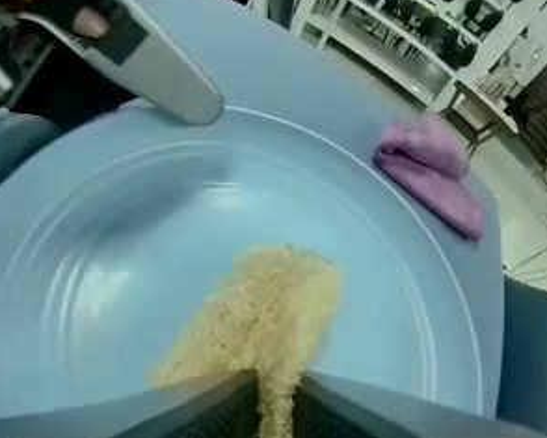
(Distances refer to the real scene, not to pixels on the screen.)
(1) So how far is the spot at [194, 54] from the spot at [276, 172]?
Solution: 0.182 metres
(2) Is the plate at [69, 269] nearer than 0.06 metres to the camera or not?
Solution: No
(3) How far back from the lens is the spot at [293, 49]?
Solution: 0.363 metres
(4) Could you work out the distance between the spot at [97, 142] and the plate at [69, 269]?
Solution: 0.062 metres
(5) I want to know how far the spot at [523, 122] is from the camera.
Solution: 3.142 metres
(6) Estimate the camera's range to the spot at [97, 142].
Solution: 0.123 metres
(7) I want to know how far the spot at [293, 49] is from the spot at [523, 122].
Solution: 4.702 metres
